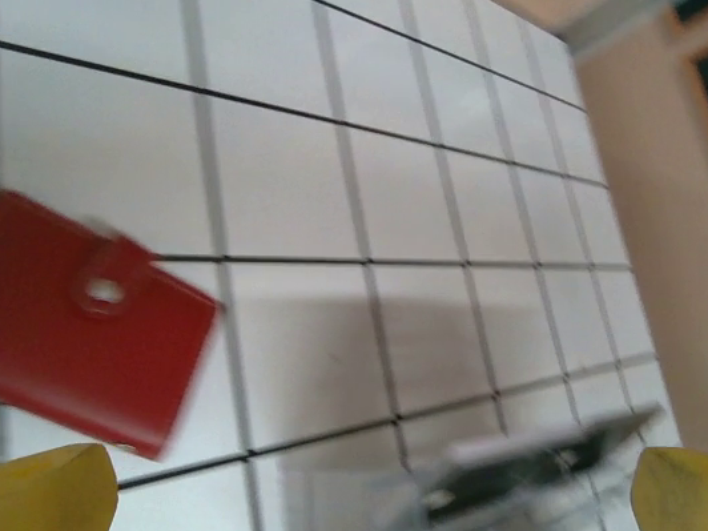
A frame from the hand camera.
distance camera to the card holder @ (77, 337):
8 inches
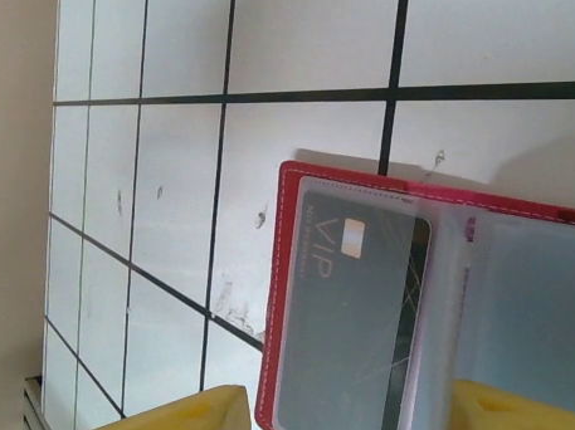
distance camera to the card holder @ (277, 297):
7 inches
